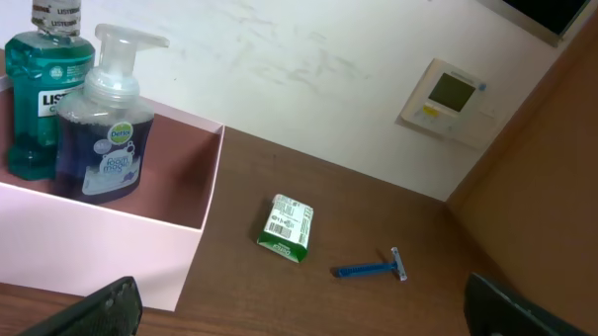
How distant is the razor from the gripper fingertips?
A: 15.3 cm B: 34.3 cm C: 22.9 cm D: 10.2 cm
B: 34.3 cm
What side-to-side motion aligns the claw with the carton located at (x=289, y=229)?
left by 0.7 cm
Forward distance along the tool axis, fingertips to the carton?
A: 38.8 cm B: 24.1 cm
B: 24.1 cm
